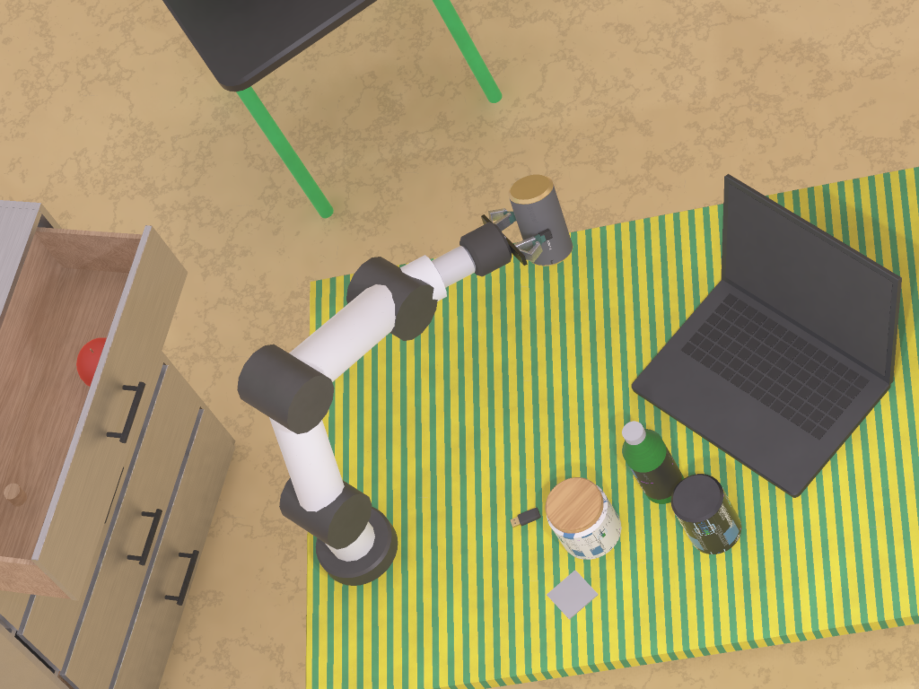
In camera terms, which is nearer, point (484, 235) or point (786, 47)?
point (484, 235)

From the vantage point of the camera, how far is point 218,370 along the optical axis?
574.9cm

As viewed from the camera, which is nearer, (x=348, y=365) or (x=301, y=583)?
(x=348, y=365)

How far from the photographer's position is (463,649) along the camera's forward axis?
14.419 ft

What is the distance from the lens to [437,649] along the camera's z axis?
4.409 m

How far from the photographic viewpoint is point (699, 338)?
4.505m

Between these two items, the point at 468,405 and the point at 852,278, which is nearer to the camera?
the point at 852,278

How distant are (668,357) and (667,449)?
8.37 inches

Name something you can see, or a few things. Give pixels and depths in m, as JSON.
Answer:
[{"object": "bottle", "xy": [650, 462], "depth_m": 4.308}, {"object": "jar", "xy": [582, 518], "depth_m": 4.325}]

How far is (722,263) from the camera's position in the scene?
452.3cm

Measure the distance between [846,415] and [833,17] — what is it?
1.504 metres

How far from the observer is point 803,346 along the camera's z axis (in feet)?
14.580

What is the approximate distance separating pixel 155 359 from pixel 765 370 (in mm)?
1043

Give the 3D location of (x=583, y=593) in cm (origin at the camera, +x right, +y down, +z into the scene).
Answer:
(17.3, 34.7, 437.5)

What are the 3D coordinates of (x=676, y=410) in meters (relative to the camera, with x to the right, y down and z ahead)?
(0.308, 0.094, 4.461)

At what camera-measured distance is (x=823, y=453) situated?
4.352 m

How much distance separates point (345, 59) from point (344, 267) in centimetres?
47.0

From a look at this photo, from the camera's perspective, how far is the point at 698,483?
4.278 m
